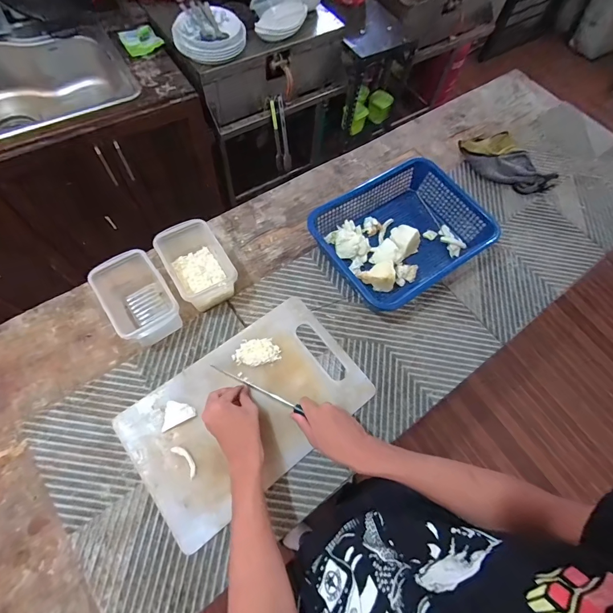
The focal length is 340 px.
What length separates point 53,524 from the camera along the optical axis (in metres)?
0.523

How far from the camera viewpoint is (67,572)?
501mm

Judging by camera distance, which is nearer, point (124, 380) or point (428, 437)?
point (124, 380)

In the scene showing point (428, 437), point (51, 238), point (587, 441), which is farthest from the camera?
point (587, 441)

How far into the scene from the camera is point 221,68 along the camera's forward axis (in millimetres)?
1132

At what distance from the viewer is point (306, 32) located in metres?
1.244

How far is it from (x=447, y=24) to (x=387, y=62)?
0.284 metres

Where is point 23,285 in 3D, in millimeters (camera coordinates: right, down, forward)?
(-1044, -79, 1256)

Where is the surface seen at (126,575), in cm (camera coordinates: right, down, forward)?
(-26.4, 39.5, 50.0)

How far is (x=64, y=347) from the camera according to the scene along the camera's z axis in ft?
2.081

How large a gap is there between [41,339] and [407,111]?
6.841 feet

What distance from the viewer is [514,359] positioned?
1667mm

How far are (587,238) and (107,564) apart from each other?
1.140 meters

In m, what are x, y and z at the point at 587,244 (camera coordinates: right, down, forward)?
(0.665, -0.146, 0.806)

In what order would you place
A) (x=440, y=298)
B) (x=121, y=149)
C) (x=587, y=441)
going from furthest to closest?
(x=587, y=441), (x=121, y=149), (x=440, y=298)

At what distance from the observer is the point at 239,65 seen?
1150 mm

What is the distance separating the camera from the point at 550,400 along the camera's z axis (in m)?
1.670

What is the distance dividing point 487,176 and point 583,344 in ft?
4.909

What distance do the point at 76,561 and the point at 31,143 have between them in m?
1.095

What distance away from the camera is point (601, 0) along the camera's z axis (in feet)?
5.967

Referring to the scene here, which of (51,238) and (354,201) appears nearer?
(354,201)

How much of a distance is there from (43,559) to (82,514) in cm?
7.3

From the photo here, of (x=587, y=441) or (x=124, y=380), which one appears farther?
(x=587, y=441)
